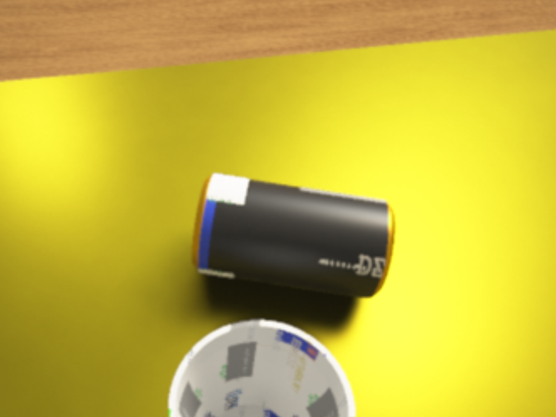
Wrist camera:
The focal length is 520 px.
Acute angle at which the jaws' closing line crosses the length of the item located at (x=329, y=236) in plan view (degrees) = 9
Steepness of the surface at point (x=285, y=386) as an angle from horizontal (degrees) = 73
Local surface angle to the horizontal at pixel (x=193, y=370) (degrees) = 84
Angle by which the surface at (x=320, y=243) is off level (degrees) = 42
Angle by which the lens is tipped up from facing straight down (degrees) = 41
